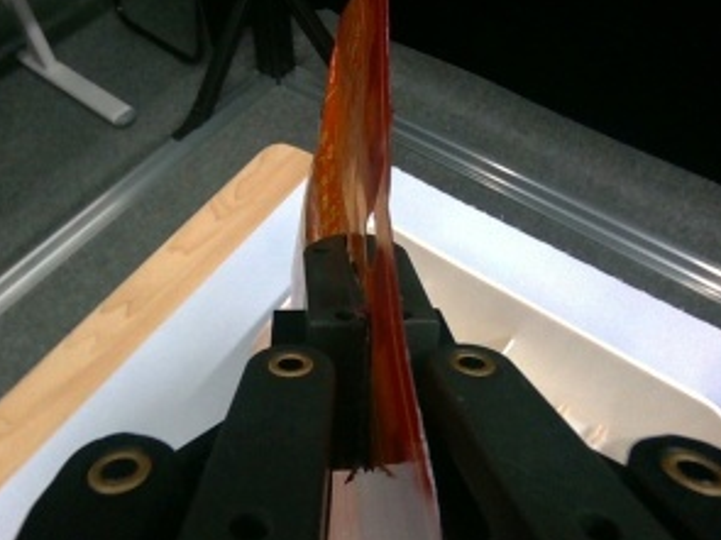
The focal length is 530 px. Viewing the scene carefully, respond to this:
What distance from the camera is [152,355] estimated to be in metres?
0.391

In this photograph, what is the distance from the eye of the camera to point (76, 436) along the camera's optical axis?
35.5 centimetres

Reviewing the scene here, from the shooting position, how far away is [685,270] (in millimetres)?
1216

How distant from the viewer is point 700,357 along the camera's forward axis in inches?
16.38

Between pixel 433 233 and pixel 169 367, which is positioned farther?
pixel 433 233

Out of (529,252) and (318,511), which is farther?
(529,252)

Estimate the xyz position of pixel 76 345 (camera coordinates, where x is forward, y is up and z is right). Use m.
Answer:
(0.413, -0.062, -0.233)

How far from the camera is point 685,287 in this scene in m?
1.194

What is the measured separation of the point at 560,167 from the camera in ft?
4.487

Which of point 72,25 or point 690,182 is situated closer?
point 690,182

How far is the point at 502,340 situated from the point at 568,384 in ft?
0.160

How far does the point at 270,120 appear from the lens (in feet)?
4.691

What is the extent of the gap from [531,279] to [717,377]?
0.141m

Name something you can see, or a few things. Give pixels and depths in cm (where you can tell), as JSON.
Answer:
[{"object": "bag", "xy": [353, 125]}, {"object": "white tray", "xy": [626, 372], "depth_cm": 31.5}]

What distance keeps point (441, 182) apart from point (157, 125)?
0.776 meters

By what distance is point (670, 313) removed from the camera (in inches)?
17.11

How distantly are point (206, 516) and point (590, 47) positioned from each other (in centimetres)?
132.4

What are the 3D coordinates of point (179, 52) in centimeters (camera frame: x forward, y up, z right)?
(156.1, 66.8, -55.4)
